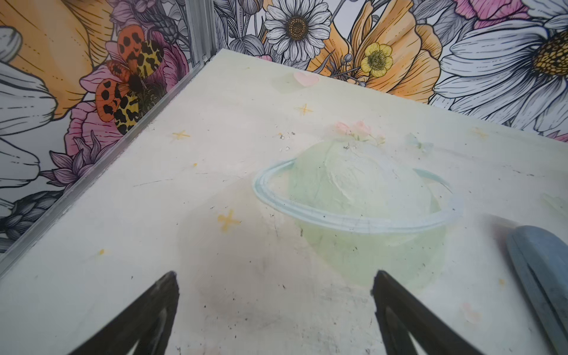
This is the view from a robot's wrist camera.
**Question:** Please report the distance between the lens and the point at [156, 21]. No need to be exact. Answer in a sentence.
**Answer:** The range from the camera to the point at [156, 21] is 32 cm.

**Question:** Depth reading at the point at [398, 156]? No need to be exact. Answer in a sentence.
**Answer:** Relative to the camera, the point at [398, 156] sits at a depth of 30 cm.

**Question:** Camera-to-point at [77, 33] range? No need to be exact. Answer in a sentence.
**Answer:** The point at [77, 33] sits 22 cm from the camera.

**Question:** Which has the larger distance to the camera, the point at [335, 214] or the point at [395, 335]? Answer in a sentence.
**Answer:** Between the point at [335, 214] and the point at [395, 335], the more distant from the lens is the point at [335, 214].

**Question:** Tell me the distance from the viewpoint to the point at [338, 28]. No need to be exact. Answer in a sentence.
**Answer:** The depth at the point at [338, 28] is 38 cm.

